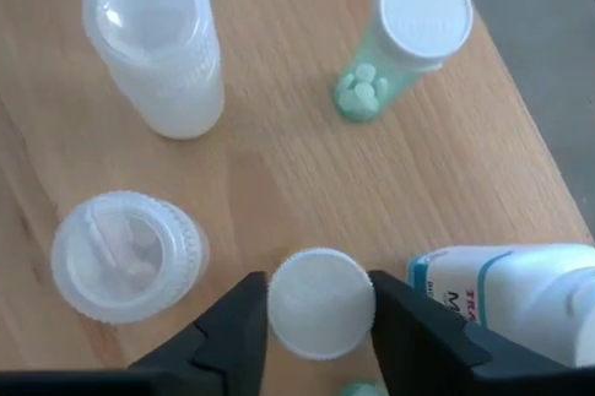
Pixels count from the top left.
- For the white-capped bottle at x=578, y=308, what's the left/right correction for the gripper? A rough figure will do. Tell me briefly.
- Maybe 5 cm to the right.
